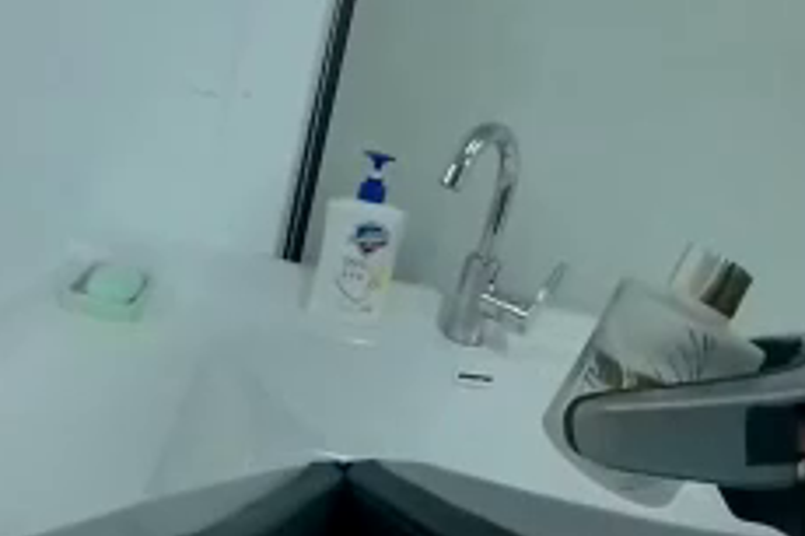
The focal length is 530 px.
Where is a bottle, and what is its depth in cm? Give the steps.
Position in the image: (362, 243)
Endpoints: (344, 316), (378, 151)
Apparent size = sqrt((378 - 344)**2 + (316 - 151)**2) = 168 px
Actual size ~ 19.4 cm
Distance from the camera = focal length * actual size / apparent size = 530 * 19.4 / 168 = 61.2 cm
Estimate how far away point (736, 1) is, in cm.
79.2
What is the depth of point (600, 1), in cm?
79.4
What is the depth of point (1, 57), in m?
0.641
